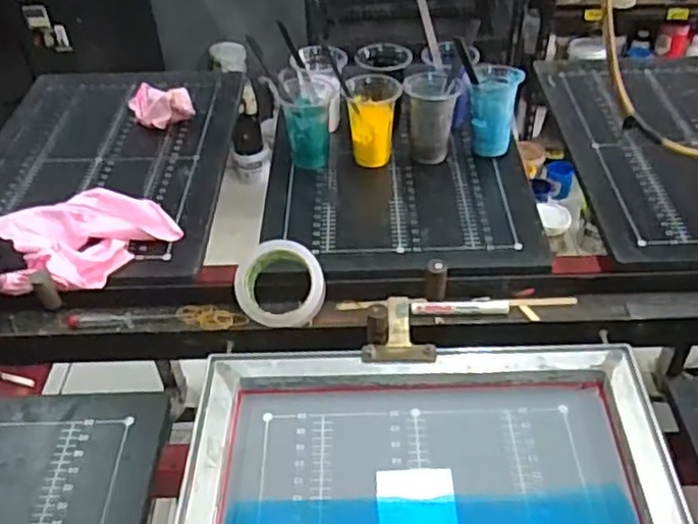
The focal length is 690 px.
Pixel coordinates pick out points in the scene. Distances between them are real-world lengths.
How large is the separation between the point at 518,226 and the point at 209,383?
51.9 centimetres

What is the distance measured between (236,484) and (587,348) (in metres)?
0.414

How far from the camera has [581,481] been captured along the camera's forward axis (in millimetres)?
671

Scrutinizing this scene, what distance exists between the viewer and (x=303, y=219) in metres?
1.036

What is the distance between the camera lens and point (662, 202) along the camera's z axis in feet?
3.384

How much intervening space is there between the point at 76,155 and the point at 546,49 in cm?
193.3

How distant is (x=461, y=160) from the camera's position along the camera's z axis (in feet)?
3.724

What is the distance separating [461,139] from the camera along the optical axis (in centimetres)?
119.1

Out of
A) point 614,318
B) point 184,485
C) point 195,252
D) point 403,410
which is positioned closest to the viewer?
point 184,485

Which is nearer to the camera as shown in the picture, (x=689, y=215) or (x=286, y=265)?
(x=286, y=265)

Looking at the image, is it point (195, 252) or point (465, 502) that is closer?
point (465, 502)

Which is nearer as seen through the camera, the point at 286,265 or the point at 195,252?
the point at 286,265

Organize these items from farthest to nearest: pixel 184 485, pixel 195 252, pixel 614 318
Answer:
1. pixel 195 252
2. pixel 614 318
3. pixel 184 485

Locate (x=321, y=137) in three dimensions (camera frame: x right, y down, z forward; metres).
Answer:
(-0.043, -0.194, 1.109)

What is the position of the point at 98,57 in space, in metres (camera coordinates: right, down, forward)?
(-0.757, -0.612, 2.166)

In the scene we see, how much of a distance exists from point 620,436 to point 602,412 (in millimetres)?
48

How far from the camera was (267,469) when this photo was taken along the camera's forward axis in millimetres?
697

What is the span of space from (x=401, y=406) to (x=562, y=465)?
17.9 cm

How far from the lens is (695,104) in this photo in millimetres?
1288

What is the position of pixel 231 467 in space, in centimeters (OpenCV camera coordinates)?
(-12.2, 21.4, 70.3)

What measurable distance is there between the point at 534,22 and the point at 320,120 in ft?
5.869

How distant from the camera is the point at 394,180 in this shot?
3.626ft

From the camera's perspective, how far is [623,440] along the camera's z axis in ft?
2.228
